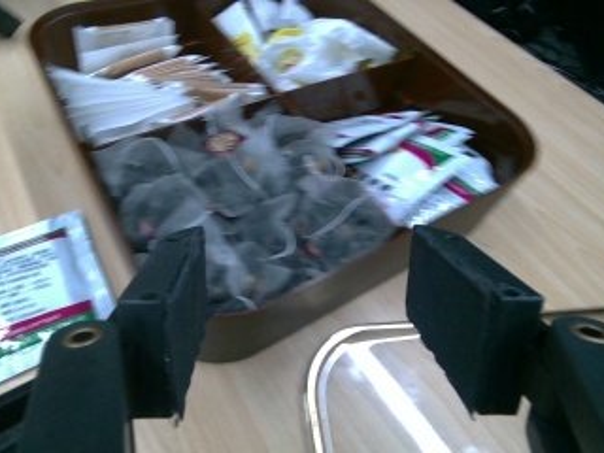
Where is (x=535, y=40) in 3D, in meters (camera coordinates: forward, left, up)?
(1.864, -1.018, 0.817)

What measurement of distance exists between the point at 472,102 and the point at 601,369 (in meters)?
0.271

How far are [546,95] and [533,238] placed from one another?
194 mm

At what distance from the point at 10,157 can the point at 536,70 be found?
491 mm

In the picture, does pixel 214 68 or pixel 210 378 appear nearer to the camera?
pixel 210 378

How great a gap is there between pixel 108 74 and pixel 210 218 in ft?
0.512

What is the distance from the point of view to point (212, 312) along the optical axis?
177 mm

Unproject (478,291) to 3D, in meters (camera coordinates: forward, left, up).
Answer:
(0.075, -0.031, -0.012)

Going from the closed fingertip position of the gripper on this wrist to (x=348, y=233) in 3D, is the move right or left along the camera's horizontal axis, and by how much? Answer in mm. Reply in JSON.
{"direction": "right", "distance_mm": 22}

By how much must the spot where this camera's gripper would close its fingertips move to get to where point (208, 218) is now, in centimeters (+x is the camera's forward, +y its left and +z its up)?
(8.2, 4.6, 1.1)

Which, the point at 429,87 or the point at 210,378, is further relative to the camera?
the point at 429,87

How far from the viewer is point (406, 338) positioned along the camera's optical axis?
0.786 feet

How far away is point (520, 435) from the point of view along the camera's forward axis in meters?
0.221

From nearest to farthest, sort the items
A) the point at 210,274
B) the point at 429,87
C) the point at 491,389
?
the point at 491,389 < the point at 210,274 < the point at 429,87

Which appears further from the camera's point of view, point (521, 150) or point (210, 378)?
point (521, 150)

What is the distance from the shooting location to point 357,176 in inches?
10.27

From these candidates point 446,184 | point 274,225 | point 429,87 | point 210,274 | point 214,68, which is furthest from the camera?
point 429,87

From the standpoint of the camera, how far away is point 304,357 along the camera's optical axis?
8.73 inches

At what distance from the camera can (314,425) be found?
203mm

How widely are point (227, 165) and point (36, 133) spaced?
16.6cm

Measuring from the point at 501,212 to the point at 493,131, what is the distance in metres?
0.061

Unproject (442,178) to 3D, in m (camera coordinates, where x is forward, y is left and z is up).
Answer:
(0.247, -0.082, 0.028)

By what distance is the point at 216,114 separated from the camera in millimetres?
241

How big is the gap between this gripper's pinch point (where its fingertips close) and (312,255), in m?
0.095

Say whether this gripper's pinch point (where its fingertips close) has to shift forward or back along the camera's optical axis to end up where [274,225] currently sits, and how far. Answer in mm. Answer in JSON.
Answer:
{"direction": "forward", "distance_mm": 93}

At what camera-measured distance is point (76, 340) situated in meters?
0.063

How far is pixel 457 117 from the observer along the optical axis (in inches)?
12.20
